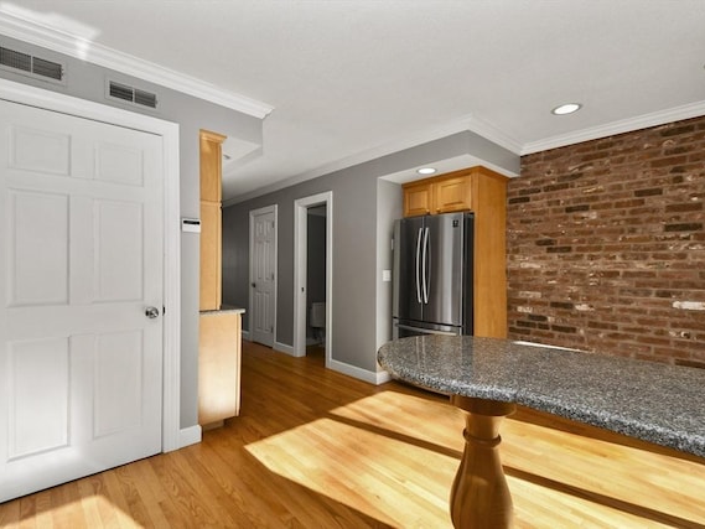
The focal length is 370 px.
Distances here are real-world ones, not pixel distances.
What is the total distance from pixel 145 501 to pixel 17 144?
1.94 meters

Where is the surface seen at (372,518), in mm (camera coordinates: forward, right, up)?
(1778, 96, -1221)

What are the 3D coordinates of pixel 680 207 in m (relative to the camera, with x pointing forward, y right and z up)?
(2.82, 2.50, 0.43)

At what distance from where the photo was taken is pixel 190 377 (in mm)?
2487

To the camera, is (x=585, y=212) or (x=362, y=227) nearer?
(x=585, y=212)

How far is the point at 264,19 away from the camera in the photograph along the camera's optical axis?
71.9 inches

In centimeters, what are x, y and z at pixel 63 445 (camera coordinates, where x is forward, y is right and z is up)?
(202, -157, -99)

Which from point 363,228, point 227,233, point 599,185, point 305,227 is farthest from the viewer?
point 227,233

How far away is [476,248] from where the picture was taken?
344 cm

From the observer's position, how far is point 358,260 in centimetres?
410

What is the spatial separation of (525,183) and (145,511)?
3887mm

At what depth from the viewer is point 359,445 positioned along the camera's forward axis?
2.49m

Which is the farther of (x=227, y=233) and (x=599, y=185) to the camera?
(x=227, y=233)

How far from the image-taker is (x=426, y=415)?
3.01m

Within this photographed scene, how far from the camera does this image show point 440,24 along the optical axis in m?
1.85

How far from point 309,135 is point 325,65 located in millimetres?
1191

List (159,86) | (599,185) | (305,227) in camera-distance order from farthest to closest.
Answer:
(305,227), (599,185), (159,86)

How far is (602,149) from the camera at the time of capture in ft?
10.5

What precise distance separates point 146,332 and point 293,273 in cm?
273

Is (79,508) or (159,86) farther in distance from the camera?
(159,86)

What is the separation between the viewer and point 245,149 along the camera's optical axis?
2.99 meters

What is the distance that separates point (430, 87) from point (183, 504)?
284 cm

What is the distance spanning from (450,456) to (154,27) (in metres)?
2.97
